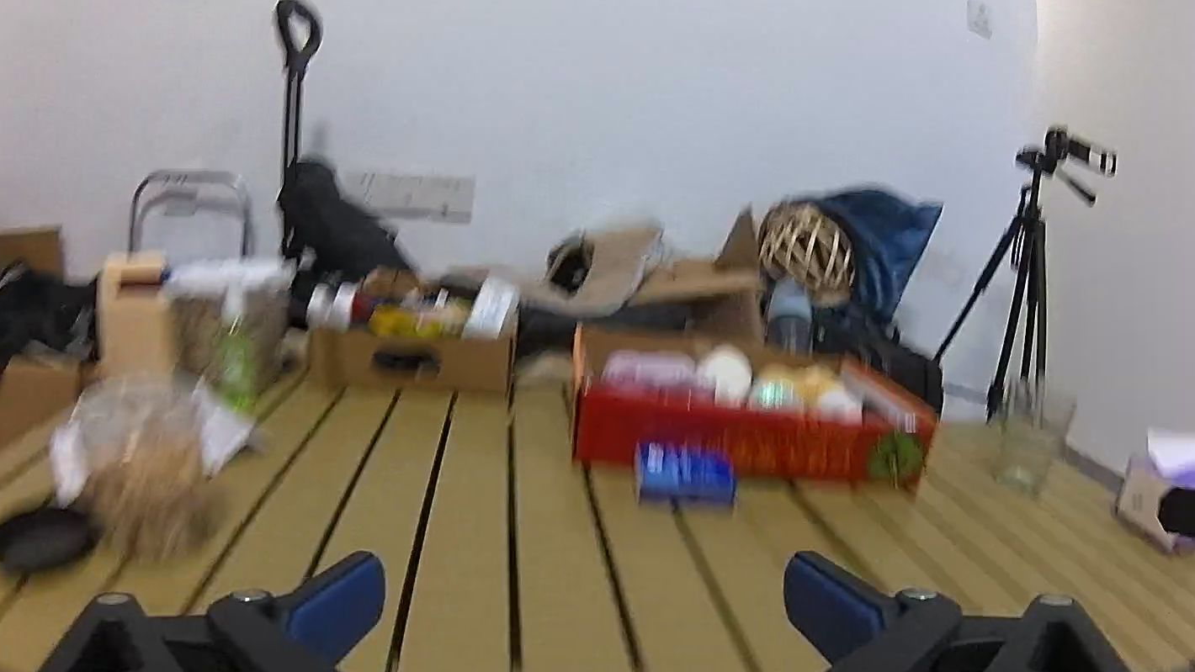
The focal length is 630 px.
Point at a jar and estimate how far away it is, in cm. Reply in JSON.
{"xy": [146, 476], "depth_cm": 29.1}
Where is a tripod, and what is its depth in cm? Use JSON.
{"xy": [1022, 283], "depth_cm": 107.0}
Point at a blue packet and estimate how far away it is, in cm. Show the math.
Pixel: (685, 472)
Opposite edges: (634, 470), (736, 480)
Apparent size = sqrt((736 - 634)^2 + (480 - 470)^2) = 102 px
Real size ≈ 7.9 cm
Depth = focal length * real size / apparent size = 630 * 7.9 / 102 = 48.8 cm
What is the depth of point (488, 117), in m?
1.12
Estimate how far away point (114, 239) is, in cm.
105.7
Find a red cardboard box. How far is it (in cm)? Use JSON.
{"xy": [749, 440], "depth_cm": 50.6}
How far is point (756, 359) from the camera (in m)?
0.72
